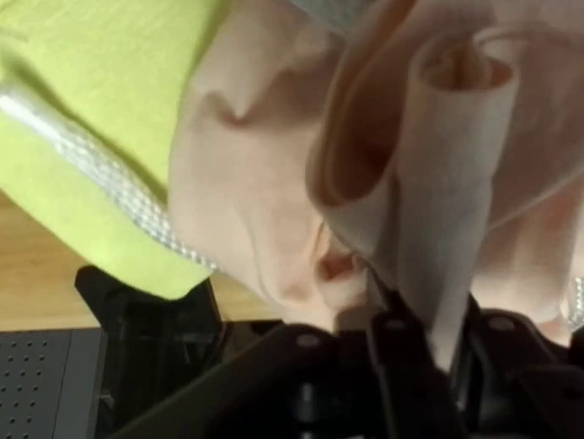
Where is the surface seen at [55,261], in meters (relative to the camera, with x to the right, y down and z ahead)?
(-0.135, 0.024, 0.354)

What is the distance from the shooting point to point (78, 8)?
0.627 feet

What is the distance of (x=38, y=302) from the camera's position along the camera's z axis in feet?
1.29

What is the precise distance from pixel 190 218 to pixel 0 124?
0.08 metres

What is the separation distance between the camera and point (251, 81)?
0.19 metres

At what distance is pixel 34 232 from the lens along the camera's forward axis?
32.9 centimetres

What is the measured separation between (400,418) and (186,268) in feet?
0.69

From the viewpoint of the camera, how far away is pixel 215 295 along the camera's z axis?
398mm

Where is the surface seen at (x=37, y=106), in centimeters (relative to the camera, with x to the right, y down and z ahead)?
(-8.9, -4.0, 21.8)

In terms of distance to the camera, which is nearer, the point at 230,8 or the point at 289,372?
the point at 289,372

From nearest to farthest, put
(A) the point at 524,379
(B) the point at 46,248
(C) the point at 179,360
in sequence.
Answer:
(A) the point at 524,379 → (B) the point at 46,248 → (C) the point at 179,360

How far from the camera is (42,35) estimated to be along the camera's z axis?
0.20m

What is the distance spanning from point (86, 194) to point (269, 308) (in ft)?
0.61

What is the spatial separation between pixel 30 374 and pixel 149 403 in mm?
788

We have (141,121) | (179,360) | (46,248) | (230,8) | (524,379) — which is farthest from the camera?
(179,360)

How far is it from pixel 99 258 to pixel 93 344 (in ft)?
2.81

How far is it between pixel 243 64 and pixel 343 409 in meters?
0.11

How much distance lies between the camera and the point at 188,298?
38.1 cm

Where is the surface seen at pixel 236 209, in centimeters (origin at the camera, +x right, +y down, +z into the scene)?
(-1.9, -0.3, 20.7)

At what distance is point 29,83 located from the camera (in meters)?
0.22

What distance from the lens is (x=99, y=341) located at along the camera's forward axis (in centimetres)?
108.3

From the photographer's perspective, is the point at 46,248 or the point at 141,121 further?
the point at 46,248

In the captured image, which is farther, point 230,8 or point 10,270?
point 10,270
